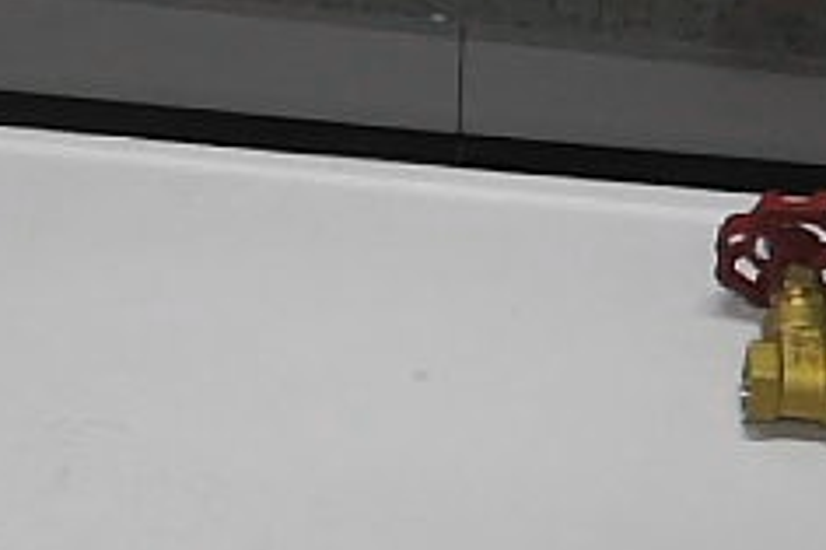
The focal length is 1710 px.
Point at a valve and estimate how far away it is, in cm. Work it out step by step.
Position in the image: (803, 250)
Endpoints: (783, 417), (800, 197)
Size in the image = √((800 − 783)² + (417 − 197)²) = 221 px
Actual size ≈ 7.1 cm
Depth = focal length × actual size / size in the image = 1710 × 7.1 / 221 = 54.9 cm
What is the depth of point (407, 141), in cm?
61.1
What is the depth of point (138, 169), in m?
0.590
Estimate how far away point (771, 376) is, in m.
0.512
